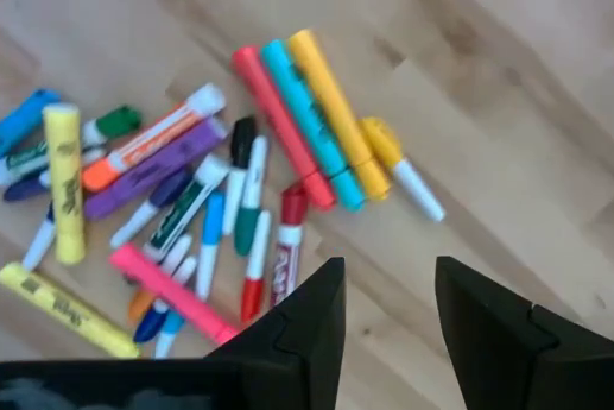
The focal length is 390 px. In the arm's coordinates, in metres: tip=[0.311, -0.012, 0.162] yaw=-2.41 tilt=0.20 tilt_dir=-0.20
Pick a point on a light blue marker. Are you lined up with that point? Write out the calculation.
Light blue marker: at (305, 108)
Where the gripper would land: (407, 192)
Offset right in the image ≈ -0.067 m
Offset up in the image ≈ 0.056 m
Image right, in the arm's axes = (cos(yaw), sin(yaw)) = (cos(-2.41), sin(-2.41)) = (-0.744, -0.668)
Image up, in the arm's axes = (-sin(yaw), cos(yaw)) = (0.668, -0.744)
Move = offset right × image right + offset up × image up = -0.067 × (-0.744, -0.668) + 0.056 × (0.668, -0.744) = (0.087, 0.003) m
Target = tip + move = (0.311, -0.012) + (0.087, 0.003) = (0.398, -0.009) m
Distance to move = √(0.087² + 0.003²) = 0.087 m
Lined up (within 0.02 m)? 0.087 ≥ 0.02, so no
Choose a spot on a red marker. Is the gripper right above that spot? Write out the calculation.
Red marker: at (247, 63)
Where the gripper would land: (407, 192)
Offset right in the image ≈ -0.104 m
Offset up in the image ≈ 0.084 m
Image right, in the arm's axes = (cos(yaw), sin(yaw)) = (cos(-2.41), sin(-2.41)) = (-0.744, -0.668)
Image up, in the arm's axes = (-sin(yaw), cos(yaw)) = (0.668, -0.744)
Move = offset right × image right + offset up × image up = -0.104 × (-0.744, -0.668) + 0.084 × (0.668, -0.744) = (0.133, 0.007) m
Target = tip + move = (0.311, -0.012) + (0.133, 0.007) = (0.444, -0.005) m
Distance to move = √(0.133² + 0.007²) = 0.133 m
Lined up (within 0.02 m)? 0.133 ≥ 0.02, so no
